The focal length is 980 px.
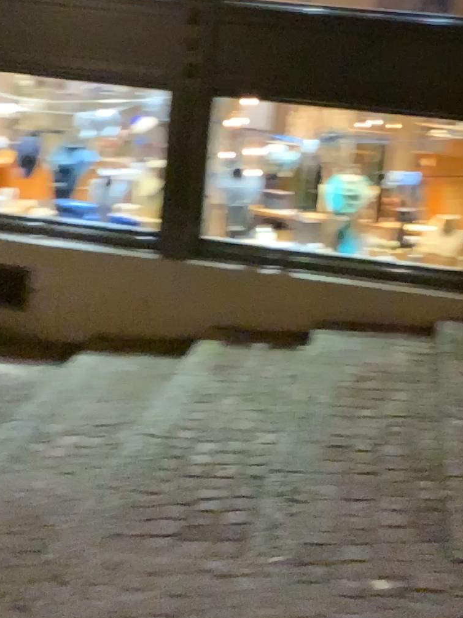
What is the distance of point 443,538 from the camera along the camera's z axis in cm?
307

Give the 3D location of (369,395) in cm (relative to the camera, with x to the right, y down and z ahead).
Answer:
(61, 38, 432)

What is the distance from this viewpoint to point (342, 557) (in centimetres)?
300

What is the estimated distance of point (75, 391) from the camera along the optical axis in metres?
4.71

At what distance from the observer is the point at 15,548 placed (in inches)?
125

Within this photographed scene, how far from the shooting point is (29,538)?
3.24 meters

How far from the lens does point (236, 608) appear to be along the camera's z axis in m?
2.77

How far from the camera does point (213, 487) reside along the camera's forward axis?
140 inches

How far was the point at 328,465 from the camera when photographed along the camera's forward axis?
3665mm

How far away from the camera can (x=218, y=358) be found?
499 centimetres
